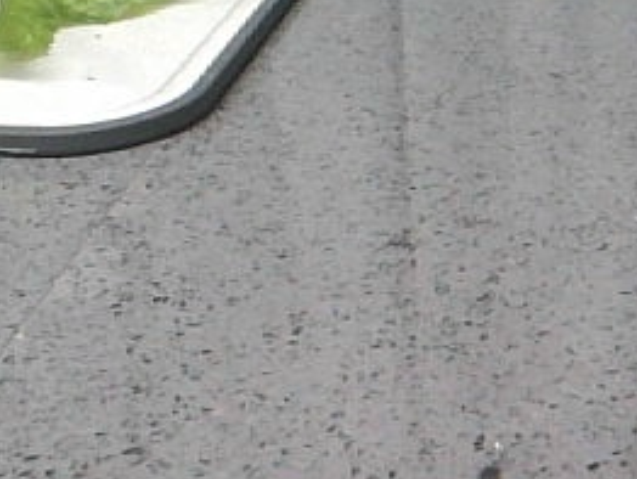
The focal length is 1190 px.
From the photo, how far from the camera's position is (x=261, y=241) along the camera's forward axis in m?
0.326

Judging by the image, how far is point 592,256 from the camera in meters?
0.307

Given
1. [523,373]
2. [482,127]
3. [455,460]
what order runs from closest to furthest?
[455,460] → [523,373] → [482,127]

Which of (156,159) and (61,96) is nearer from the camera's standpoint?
(156,159)

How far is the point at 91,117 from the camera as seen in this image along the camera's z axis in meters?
0.388

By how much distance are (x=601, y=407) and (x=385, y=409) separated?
0.152ft

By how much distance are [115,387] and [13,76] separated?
0.190 metres

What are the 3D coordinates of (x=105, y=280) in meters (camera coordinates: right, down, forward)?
(-0.054, 0.011, 0.313)

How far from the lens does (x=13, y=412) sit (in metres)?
0.265

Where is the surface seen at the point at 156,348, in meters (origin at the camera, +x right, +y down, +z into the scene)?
(-0.037, 0.025, 0.282)

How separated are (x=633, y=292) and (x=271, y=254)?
9.5cm

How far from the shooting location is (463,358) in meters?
0.270

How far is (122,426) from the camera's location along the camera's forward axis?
0.257 m

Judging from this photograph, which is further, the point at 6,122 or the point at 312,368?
the point at 6,122

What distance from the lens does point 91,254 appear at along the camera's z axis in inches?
12.79

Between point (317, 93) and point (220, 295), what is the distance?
0.136 m

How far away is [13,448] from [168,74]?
0.642ft

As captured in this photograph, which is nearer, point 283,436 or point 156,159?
point 283,436

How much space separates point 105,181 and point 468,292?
0.125m

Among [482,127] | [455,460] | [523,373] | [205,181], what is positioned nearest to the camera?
[455,460]

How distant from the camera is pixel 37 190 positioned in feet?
1.187

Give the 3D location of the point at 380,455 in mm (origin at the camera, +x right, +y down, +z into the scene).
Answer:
(13, 44, 242)

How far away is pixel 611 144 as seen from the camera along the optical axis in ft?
1.210
